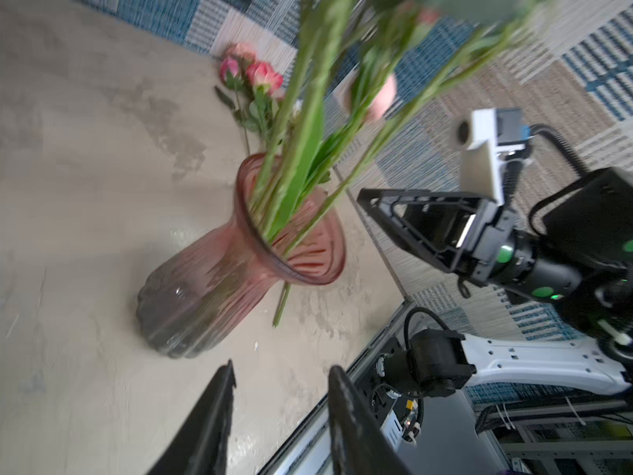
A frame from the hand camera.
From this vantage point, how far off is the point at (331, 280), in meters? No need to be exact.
0.18
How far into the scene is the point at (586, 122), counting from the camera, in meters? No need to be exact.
0.58
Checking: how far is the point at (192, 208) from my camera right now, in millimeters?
381
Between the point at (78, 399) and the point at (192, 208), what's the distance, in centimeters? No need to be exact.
25
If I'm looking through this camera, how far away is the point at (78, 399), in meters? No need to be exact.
0.21
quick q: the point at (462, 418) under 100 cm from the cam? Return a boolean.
True
